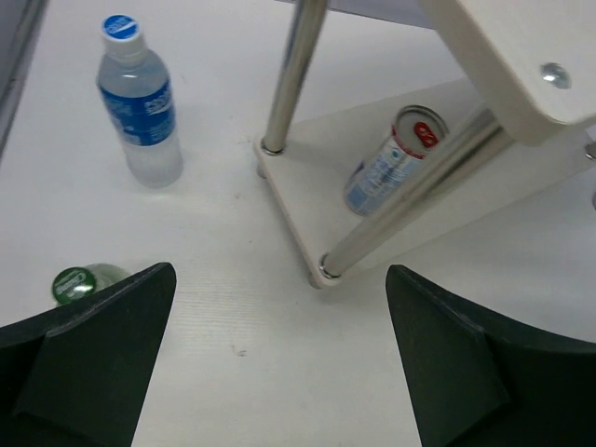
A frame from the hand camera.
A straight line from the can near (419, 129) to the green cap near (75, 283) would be 0.28 m long.
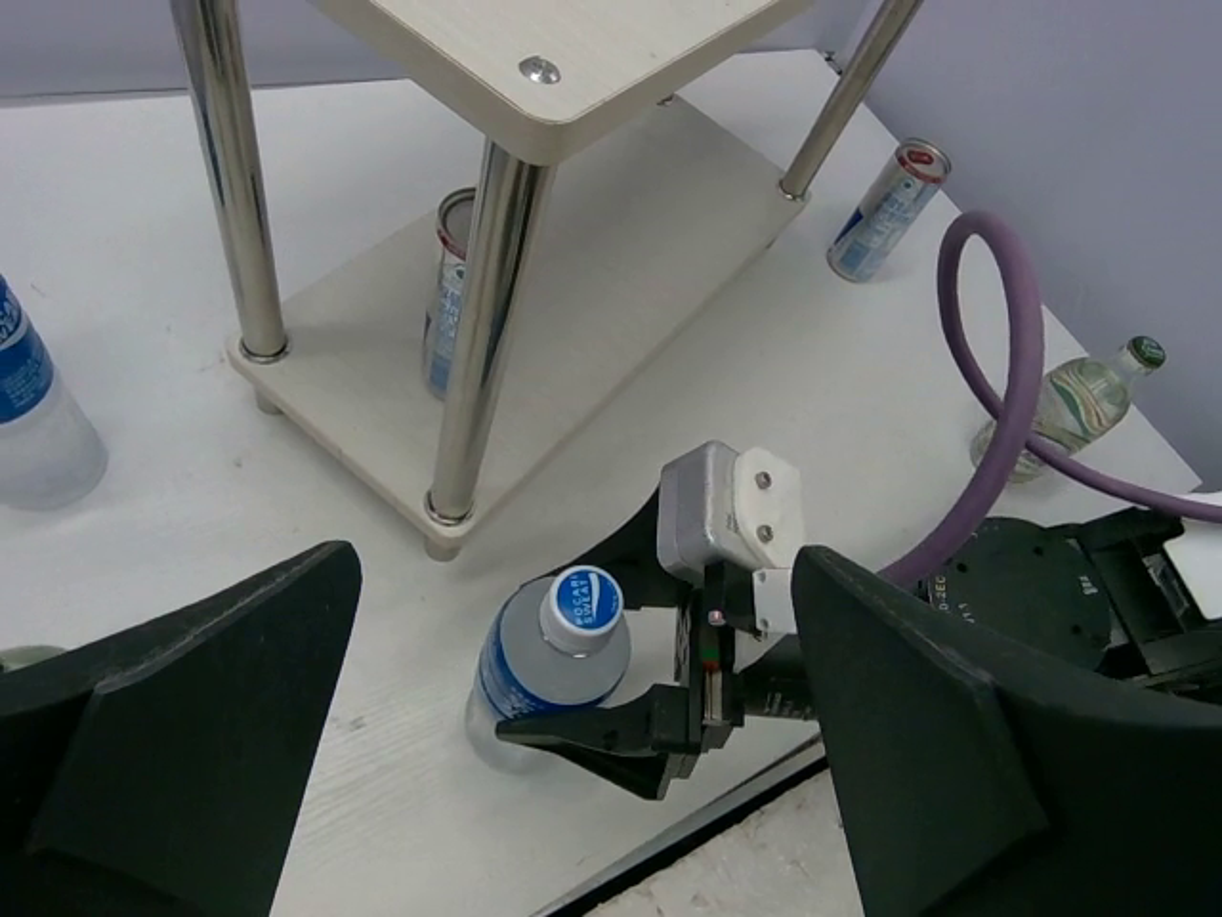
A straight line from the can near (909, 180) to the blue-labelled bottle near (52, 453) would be 0.67 m long.
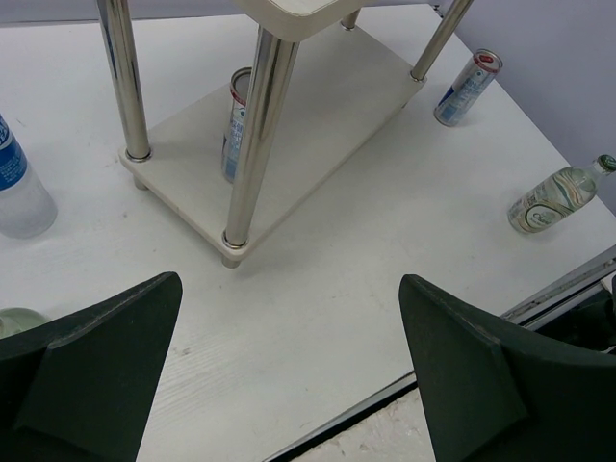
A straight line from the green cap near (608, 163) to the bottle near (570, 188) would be 0.05 m long.
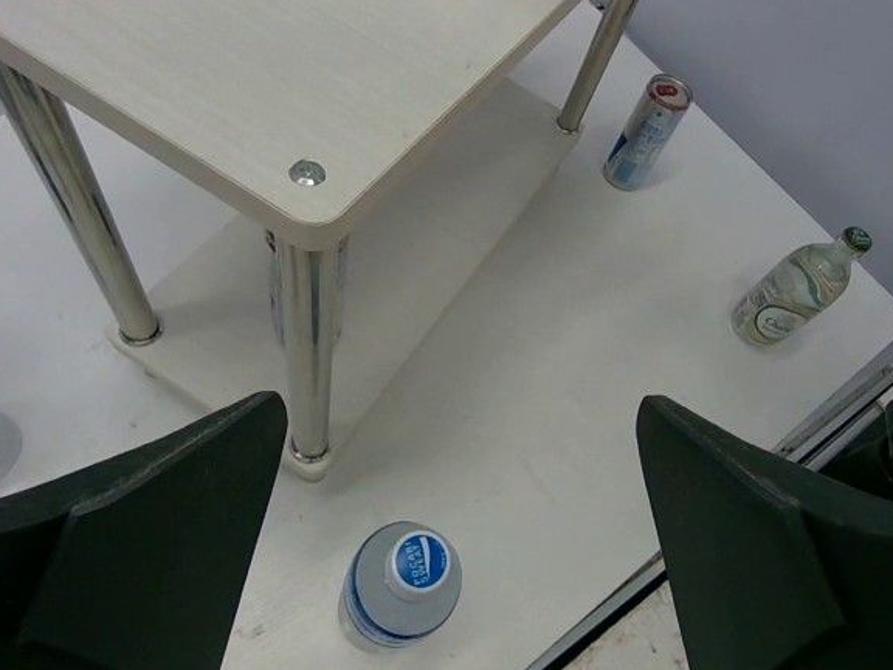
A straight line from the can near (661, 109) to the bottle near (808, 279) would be 0.23 m long.
